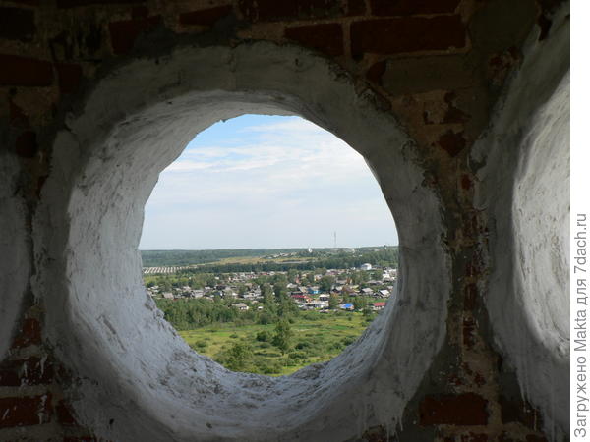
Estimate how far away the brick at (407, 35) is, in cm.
146.0
